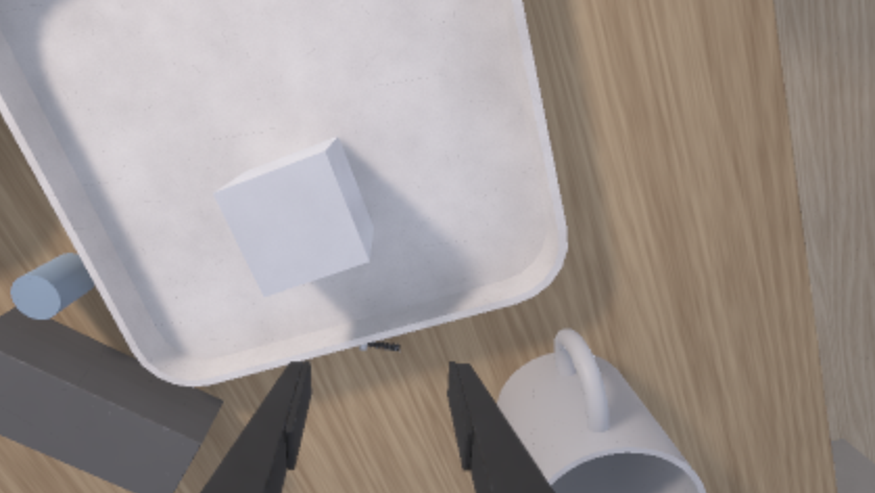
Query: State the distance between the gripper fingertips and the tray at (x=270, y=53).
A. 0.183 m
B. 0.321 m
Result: A. 0.183 m
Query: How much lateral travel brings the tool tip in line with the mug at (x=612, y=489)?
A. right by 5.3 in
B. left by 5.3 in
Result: A. right by 5.3 in
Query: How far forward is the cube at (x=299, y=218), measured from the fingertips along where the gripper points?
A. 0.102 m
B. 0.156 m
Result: A. 0.102 m
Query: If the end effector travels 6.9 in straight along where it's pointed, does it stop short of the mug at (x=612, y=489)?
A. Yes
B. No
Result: B. No
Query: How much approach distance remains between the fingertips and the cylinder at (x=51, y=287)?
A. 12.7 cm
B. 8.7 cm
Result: A. 12.7 cm
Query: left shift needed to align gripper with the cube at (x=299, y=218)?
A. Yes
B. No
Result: A. Yes
